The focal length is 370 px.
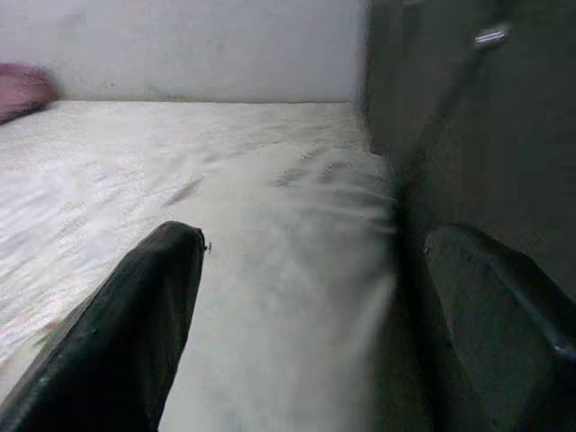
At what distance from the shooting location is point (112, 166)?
2.979 ft

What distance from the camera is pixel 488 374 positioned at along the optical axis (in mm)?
77

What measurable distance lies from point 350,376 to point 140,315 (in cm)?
22.1

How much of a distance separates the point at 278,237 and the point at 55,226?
20.67 inches

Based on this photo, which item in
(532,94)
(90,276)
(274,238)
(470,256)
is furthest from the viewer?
(90,276)

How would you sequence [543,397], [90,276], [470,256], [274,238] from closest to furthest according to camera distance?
[543,397] < [470,256] < [274,238] < [90,276]

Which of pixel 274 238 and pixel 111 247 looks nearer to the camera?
pixel 274 238

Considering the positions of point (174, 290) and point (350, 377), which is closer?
point (174, 290)

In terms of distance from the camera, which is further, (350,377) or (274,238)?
(274,238)

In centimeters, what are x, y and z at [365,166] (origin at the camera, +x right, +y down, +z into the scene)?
(11.6, -7.0, 56.1)

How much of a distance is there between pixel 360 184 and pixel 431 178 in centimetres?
12.3

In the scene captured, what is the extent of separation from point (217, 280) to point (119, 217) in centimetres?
46.9

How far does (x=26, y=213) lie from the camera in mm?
719

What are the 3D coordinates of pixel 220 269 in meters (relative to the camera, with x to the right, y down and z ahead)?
(-0.061, 0.051, 0.331)

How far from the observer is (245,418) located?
23.1 cm

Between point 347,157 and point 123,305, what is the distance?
1.717ft

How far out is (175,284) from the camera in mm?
80

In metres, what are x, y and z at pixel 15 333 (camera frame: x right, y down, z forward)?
(-0.347, 0.154, 0.470)

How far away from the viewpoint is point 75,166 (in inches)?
35.86

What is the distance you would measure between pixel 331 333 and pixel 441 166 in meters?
0.202

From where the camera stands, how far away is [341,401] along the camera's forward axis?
238mm

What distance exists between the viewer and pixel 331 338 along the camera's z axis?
0.273 meters

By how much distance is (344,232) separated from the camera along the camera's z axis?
0.388 m
